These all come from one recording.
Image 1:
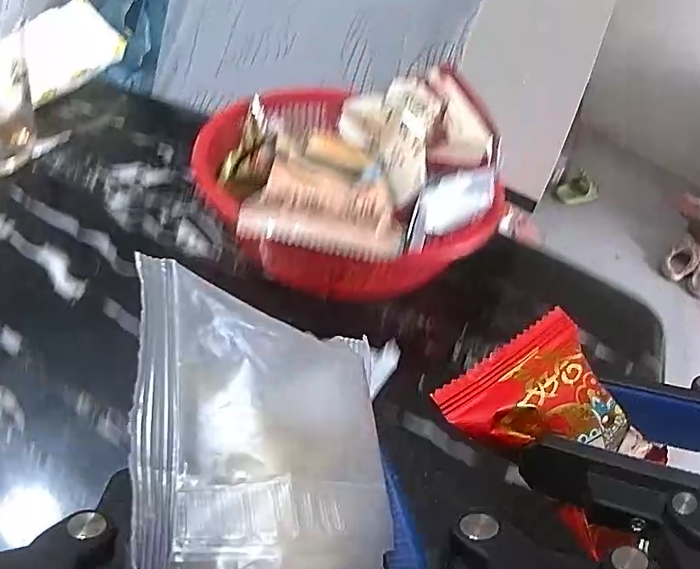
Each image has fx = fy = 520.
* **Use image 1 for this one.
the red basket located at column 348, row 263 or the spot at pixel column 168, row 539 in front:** spot at pixel column 168, row 539
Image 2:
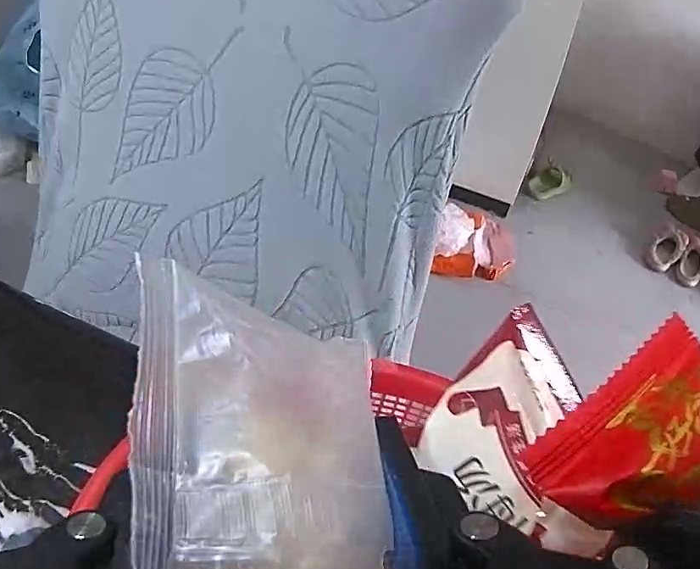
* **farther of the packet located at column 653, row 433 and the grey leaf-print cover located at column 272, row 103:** grey leaf-print cover
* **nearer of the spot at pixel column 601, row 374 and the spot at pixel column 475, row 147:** spot at pixel column 601, row 374
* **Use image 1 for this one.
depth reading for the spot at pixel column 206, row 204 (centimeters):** 33.1
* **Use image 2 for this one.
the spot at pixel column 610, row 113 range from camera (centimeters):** 226.0
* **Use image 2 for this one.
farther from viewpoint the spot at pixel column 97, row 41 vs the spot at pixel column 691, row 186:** spot at pixel column 691, row 186
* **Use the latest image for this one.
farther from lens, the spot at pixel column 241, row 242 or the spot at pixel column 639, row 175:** spot at pixel column 639, row 175
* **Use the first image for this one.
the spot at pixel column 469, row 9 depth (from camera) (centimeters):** 52.3
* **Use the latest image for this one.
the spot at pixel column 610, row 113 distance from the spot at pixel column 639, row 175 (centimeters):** 41.2
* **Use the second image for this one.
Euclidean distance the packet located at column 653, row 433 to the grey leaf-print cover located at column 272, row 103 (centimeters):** 37.9
